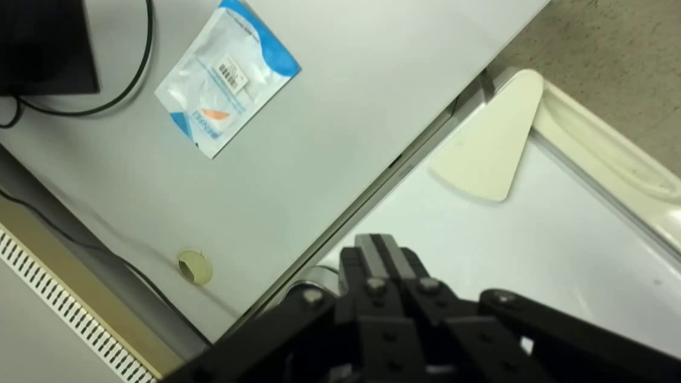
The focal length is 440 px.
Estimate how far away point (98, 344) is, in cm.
66.2
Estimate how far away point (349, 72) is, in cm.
55.0
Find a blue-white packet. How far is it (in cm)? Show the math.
Location: (236, 65)
Edge pixels: (191, 45), (257, 111)
Span in the image = sqrt((257 - 191)^2 + (111 - 45)^2) = 93 px
True span: about 13.2 cm
Distance = focal length * true span / span in the image = 440 * 13.2 / 93 = 62.5 cm
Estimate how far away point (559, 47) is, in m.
1.086
